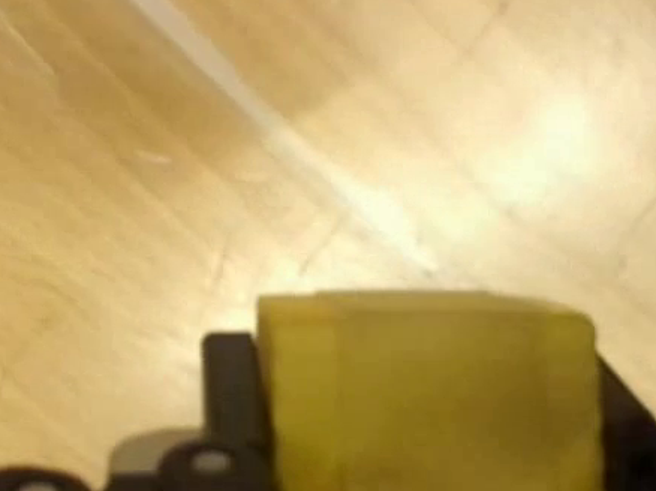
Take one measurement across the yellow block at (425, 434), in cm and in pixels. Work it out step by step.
True size: about 4.2 cm
Edges: (272, 440), (601, 429)
Size in the image = sqrt((601 - 272)^2 + (440 - 429)^2) = 329 px
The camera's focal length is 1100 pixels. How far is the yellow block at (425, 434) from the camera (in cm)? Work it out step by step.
Depth = focal length * true size / size in the image = 1100 * 4.2 / 329 = 14.0 cm
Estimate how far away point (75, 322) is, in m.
0.212
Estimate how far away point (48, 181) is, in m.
0.194
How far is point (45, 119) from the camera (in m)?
0.188
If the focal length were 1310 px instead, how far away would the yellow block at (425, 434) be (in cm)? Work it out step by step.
Depth = focal length * true size / size in the image = 1310 * 4.2 / 329 = 16.7 cm
